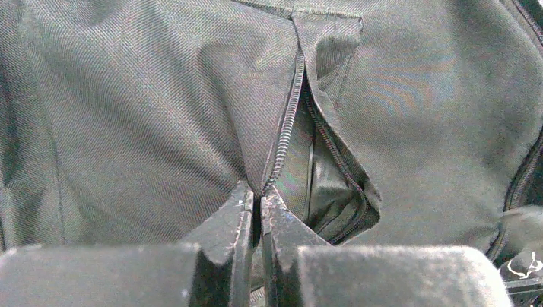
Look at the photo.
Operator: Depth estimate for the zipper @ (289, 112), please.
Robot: 5.5in
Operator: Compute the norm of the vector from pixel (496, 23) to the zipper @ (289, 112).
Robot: 7.1in
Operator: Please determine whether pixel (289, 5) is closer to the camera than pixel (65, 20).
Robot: no
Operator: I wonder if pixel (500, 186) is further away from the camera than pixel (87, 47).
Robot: yes
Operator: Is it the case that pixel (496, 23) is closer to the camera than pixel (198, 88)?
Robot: no
